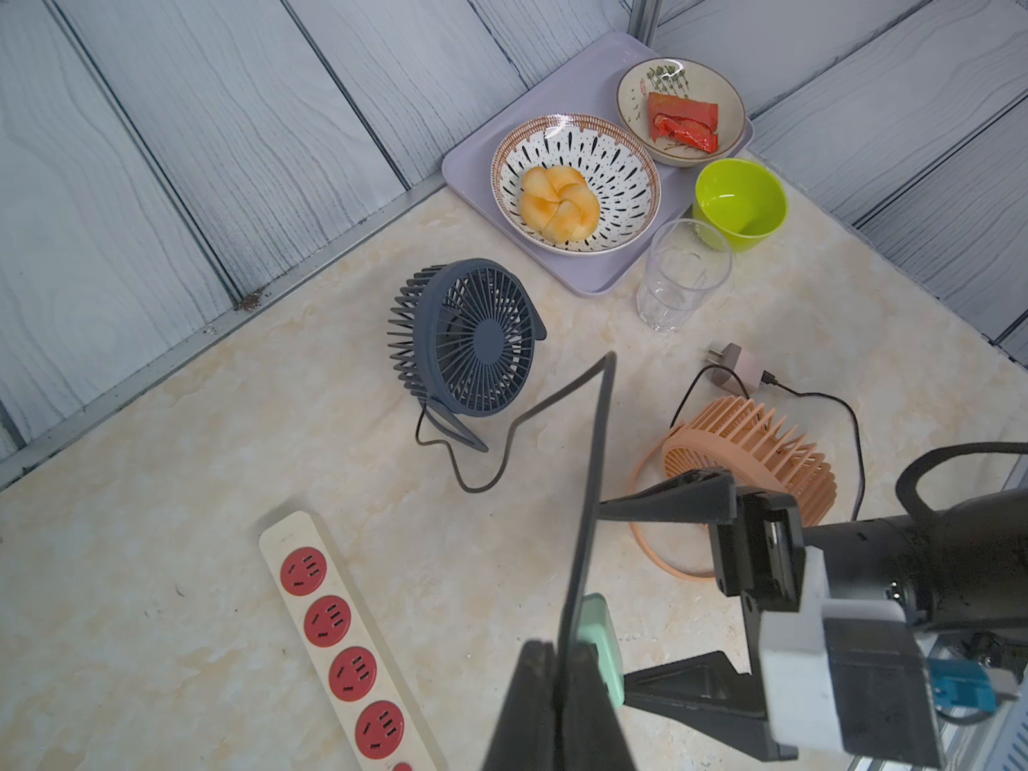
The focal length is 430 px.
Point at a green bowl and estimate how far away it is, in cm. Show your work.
Position in the image: (739, 200)
Edges: (702, 169), (776, 230)
Size in the image = sqrt((776 - 702)^2 + (230 - 169)^2) = 96 px
Real size: about 11.3 cm
Depth = focal length * real size / size in the image = 430 * 11.3 / 96 = 50.6 cm
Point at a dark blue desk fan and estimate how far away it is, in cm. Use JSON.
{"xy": [472, 338], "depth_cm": 36.7}
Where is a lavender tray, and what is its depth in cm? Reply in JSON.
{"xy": [584, 72], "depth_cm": 60.7}
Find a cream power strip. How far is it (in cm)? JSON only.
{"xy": [339, 641], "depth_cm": 35.2}
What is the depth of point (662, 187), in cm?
55.2
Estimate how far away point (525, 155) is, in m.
0.53
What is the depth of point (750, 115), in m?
0.62
